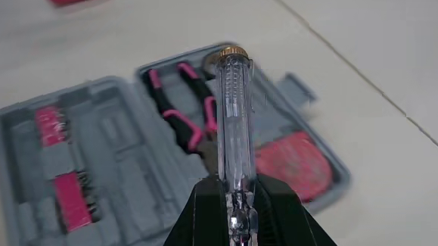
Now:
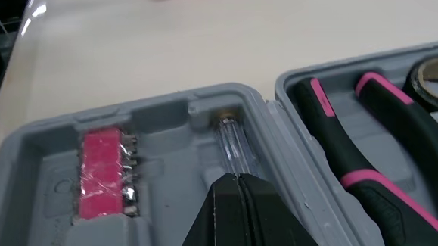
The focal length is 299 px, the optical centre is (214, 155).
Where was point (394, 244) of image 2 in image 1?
[178, 135]
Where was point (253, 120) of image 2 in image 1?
[122, 94]
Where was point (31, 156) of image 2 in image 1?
[5, 126]
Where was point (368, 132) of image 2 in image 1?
[179, 93]
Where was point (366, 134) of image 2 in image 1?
[178, 94]
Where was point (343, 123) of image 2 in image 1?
[169, 90]
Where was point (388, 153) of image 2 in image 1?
[186, 101]
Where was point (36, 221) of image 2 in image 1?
[19, 156]
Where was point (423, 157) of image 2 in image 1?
[199, 101]
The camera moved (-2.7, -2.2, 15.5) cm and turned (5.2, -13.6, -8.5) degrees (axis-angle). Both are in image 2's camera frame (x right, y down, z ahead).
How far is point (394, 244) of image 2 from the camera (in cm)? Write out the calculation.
Match in image 1: (178, 135)
Lens distortion: small
With the camera's turn undone = (178, 135) rotated by (-5.2, 13.6, 8.5) degrees = (250, 162)
Shift in x = 250 - 394 = -144 px
Pixels from centre = 250 - 214 = 36 px
Depth = (focal length · move right - pixels from centre · move ahead) / shift = (299 · (-2.7) - 36 · 15.5) / (-144) = (-807.3 - 558) / (-144) = -1365.3 / (-144) = 9.5 cm
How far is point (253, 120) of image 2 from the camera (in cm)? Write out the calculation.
Match in image 1: (122, 94)
Lens distortion: small
With the camera's turn undone = (122, 94) rotated by (-5.2, 13.6, 8.5) degrees = (204, 117)
Shift in x = 204 - 253 = -49 px
Pixels from centre = 204 - 214 = -10 px
Depth = (focal length · move right - pixels from centre · move ahead) / shift = (299 · (-2.7) - (-10) · 15.5) / (-49) = (-807.3 - (-155)) / (-49) = -652.3 / (-49) = 13.3 cm
